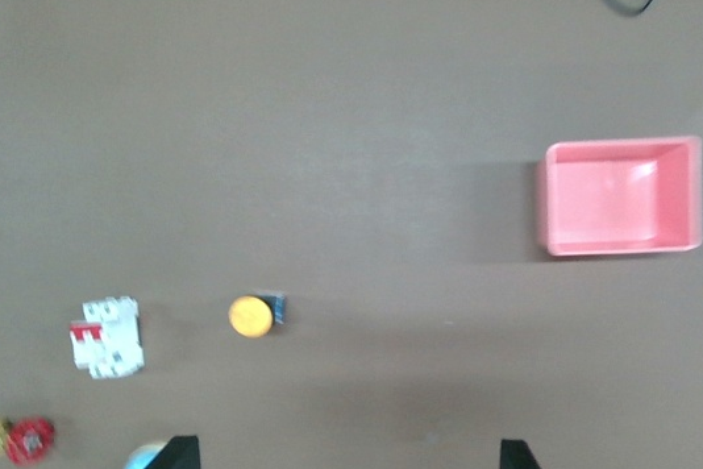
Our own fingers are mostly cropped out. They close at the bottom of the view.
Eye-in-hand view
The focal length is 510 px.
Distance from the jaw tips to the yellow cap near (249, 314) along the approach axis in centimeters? 33.6 cm
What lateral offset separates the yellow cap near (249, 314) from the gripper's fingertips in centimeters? 12.3 cm left
